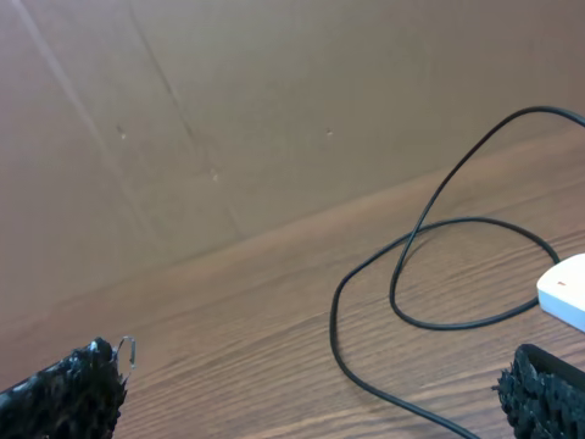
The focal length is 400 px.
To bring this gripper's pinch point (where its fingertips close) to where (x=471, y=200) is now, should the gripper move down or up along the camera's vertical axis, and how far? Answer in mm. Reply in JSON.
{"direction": "up", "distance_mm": 58}

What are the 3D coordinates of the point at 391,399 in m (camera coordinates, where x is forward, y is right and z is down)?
(0.275, 0.071, 0.127)

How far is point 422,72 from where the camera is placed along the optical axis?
55.6 cm

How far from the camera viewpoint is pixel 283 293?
0.478 meters

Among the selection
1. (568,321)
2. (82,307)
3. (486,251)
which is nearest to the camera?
(568,321)

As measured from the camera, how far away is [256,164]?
622 millimetres

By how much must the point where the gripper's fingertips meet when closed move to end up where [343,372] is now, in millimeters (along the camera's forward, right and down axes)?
(241, 37, 96)

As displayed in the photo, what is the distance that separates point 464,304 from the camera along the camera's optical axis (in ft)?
1.122

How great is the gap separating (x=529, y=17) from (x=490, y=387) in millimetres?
507

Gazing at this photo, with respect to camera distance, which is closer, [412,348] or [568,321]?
[568,321]

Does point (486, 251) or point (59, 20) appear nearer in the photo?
point (486, 251)

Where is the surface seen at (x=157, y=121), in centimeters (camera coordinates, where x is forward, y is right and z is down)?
(60.4, -20.0, -14.7)

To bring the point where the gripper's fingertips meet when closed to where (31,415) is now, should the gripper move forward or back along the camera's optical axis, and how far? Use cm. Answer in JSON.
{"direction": "back", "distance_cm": 2.7}

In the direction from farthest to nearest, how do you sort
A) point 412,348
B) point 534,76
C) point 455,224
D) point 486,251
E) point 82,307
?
point 82,307
point 534,76
point 455,224
point 486,251
point 412,348

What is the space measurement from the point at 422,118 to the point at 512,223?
0.769ft

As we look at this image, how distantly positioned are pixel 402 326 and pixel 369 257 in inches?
4.82

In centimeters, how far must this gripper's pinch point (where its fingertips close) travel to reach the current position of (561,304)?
26.8

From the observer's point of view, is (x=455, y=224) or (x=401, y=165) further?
(x=401, y=165)

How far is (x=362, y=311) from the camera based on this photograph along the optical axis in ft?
1.281

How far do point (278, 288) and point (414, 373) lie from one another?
22.3 centimetres

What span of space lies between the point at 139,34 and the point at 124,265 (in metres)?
0.372

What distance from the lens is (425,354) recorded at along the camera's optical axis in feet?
1.031

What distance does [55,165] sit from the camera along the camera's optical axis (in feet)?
2.098

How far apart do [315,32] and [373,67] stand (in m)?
0.095

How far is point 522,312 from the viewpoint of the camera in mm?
308

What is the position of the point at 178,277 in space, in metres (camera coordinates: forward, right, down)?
(0.639, -0.178, 0.091)

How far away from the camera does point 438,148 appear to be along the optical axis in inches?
23.50
